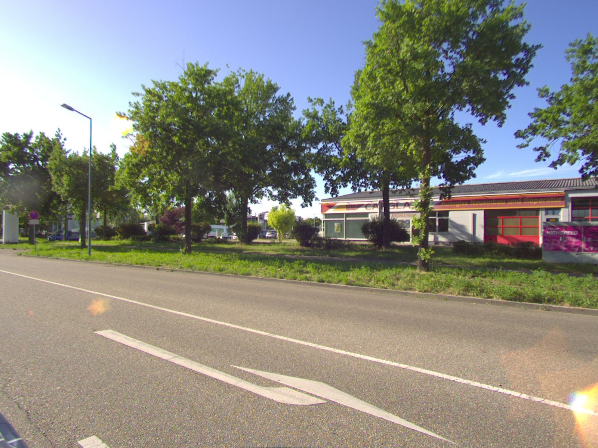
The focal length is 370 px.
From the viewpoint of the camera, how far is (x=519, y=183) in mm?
33753

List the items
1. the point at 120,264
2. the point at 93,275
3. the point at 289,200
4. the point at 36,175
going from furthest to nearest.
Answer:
the point at 36,175 > the point at 289,200 > the point at 120,264 > the point at 93,275

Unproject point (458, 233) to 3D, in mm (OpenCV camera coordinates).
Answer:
(12481, 731, 30085)

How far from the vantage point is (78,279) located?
12.4 meters

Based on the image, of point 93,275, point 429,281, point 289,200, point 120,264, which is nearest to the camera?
point 429,281

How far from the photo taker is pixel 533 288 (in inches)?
355

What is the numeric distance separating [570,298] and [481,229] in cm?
2226

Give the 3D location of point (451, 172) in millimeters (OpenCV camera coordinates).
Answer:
(7650, -2536, 19228)

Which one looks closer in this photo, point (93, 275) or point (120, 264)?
point (93, 275)

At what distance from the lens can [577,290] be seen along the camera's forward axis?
9.01m

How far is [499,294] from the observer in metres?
9.23

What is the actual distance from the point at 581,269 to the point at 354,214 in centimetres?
2181

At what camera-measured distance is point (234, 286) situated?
11.3 m

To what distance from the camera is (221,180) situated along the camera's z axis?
17.0 metres

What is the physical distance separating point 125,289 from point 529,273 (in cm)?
1261

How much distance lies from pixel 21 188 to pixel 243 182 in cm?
3114

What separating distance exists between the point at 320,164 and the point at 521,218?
16.6m

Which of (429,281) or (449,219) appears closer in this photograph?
(429,281)

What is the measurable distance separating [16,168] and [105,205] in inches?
374

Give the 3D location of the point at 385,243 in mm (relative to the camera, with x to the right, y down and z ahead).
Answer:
(4912, 1086, 21694)

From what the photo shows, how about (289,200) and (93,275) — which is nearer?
(93,275)

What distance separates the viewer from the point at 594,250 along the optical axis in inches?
591

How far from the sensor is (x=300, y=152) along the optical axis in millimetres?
28000
